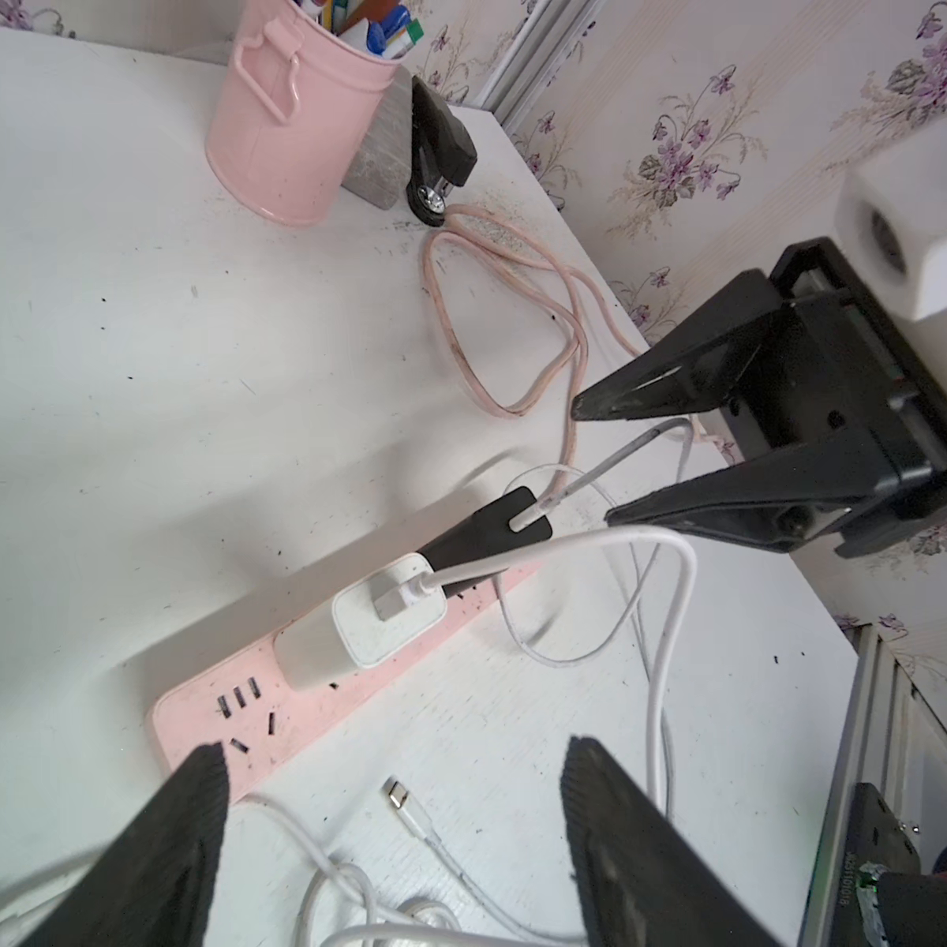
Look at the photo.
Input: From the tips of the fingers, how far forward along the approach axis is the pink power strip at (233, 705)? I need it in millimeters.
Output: 79 millimeters along the approach axis.
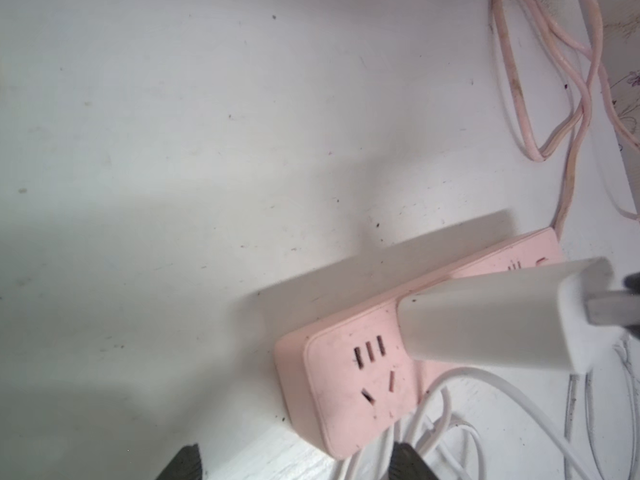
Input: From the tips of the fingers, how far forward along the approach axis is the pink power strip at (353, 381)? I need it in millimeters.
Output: 29 millimeters along the approach axis.
